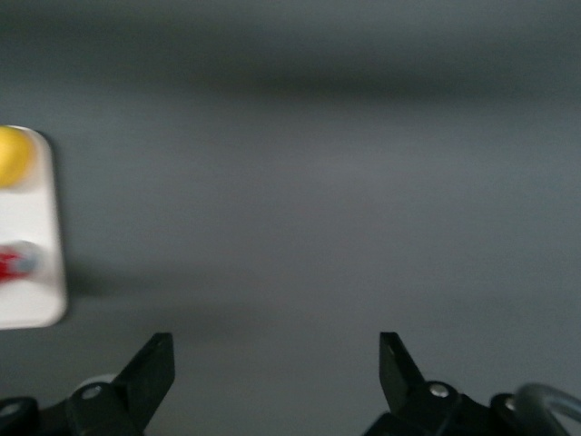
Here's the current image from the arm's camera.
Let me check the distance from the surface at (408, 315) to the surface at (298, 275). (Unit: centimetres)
17.7 cm.
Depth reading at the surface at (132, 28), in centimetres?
45.3 cm.
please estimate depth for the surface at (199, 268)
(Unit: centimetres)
48.9 cm.
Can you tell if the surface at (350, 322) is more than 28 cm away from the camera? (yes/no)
Yes.
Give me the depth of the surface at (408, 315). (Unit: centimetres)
52.0 cm.
